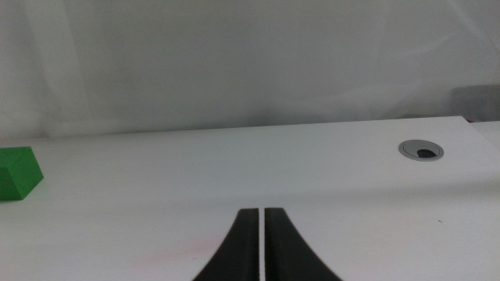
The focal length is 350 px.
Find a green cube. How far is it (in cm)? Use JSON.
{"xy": [16, 173], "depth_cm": 43.9}
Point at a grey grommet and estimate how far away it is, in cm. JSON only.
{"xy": [419, 150], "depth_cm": 48.4}
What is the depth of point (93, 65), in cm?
54.5
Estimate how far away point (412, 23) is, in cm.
54.0
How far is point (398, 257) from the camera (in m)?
0.327
